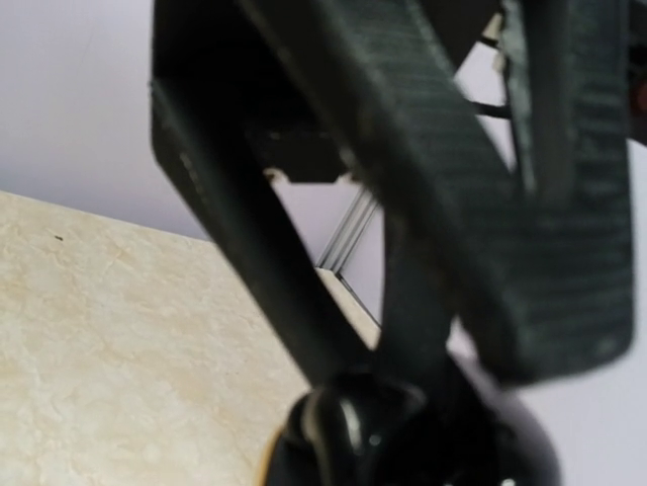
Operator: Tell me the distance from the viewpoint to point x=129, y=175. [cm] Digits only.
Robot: 72.0
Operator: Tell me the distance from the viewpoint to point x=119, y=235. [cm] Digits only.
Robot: 65.4
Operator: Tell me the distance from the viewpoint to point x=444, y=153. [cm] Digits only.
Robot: 4.0
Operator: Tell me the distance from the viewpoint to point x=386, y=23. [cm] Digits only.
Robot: 4.3
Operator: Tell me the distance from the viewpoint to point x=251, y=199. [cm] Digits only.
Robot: 8.8
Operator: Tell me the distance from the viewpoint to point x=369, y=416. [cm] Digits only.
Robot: 5.7
